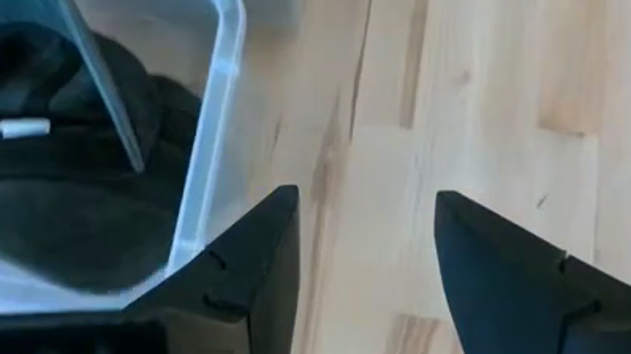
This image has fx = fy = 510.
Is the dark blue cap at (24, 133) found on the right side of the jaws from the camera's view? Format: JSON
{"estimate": false}

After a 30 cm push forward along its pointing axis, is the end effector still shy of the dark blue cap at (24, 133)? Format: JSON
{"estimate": false}

